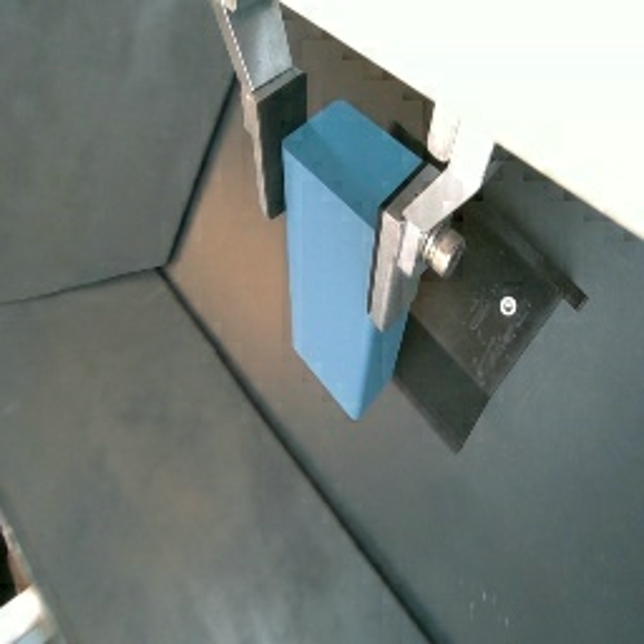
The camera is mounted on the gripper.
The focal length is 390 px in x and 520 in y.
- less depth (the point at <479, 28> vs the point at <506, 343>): the point at <479, 28>
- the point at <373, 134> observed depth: 13.5 cm
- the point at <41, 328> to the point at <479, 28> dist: 45.0 cm
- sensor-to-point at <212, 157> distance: 37.2 cm
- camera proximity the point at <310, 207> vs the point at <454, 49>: the point at <454, 49>
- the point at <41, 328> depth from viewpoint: 39.4 cm
